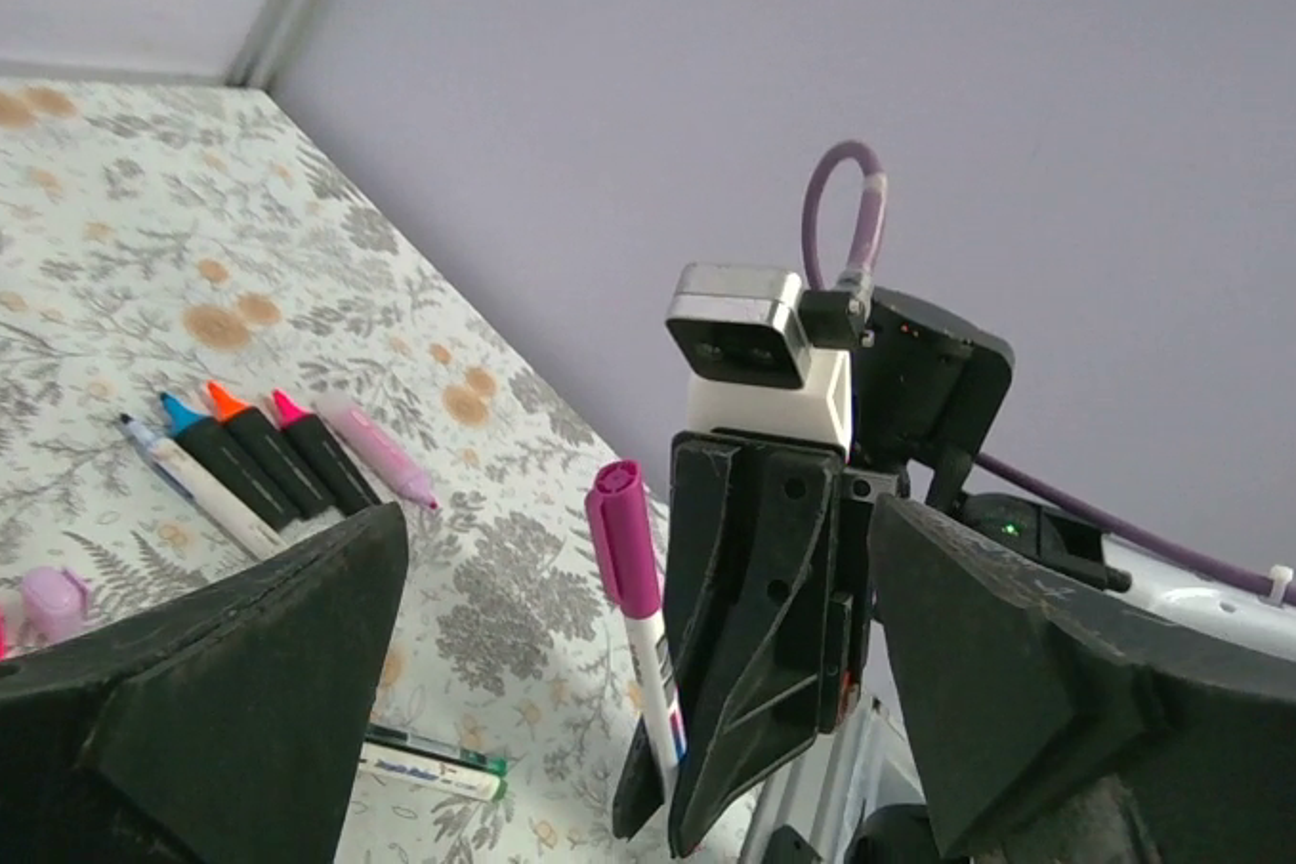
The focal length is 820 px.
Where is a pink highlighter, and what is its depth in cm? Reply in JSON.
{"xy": [380, 454], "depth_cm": 52.3}
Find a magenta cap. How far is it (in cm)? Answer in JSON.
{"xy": [619, 531], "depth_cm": 19.2}
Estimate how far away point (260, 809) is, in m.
0.09
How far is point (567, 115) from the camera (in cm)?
67.9
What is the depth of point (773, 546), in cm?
25.9
